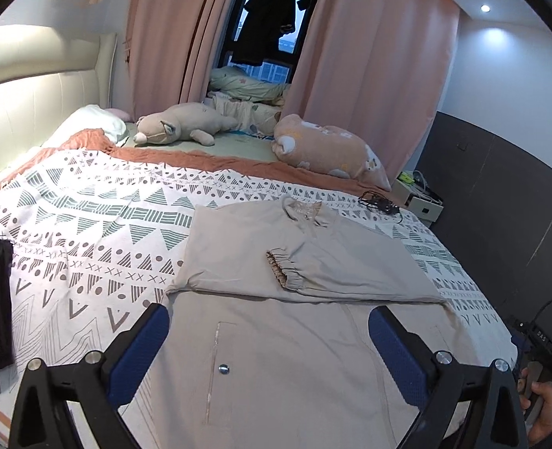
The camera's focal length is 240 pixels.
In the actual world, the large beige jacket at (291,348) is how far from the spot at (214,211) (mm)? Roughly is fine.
418
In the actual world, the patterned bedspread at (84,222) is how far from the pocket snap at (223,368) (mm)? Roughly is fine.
493
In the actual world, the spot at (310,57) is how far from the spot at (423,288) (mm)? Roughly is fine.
1544
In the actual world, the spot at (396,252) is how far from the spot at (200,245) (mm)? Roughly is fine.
582
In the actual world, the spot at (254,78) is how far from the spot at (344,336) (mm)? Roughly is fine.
1850
